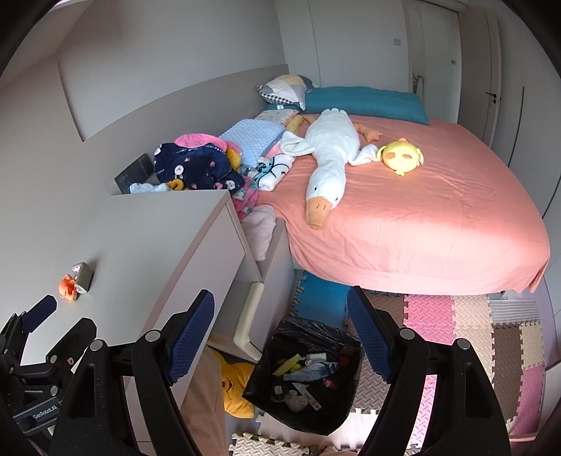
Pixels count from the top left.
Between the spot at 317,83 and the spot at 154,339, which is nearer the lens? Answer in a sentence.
The spot at 154,339 sits closer.

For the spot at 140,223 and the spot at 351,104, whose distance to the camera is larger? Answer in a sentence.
It would be the spot at 351,104.

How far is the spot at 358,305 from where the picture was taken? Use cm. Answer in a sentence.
I'd say 10 cm.

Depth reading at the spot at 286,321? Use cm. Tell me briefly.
Estimated at 75 cm.

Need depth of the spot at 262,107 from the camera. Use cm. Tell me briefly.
Maybe 159 cm.

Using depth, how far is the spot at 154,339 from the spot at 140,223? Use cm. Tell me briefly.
Somewhere around 41 cm.

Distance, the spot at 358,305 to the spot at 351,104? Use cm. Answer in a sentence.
The distance is about 183 cm.

